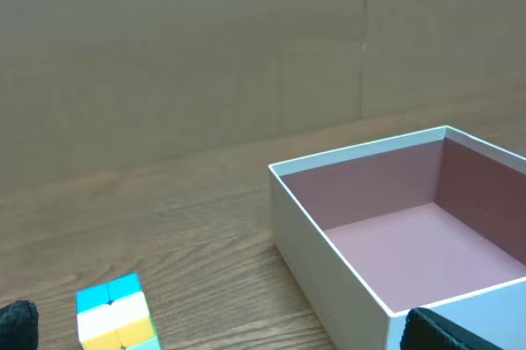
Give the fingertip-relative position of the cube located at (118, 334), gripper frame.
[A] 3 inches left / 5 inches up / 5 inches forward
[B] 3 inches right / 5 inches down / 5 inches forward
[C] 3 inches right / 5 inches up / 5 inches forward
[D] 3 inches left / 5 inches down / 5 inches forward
[D] 3 inches left / 5 inches down / 5 inches forward
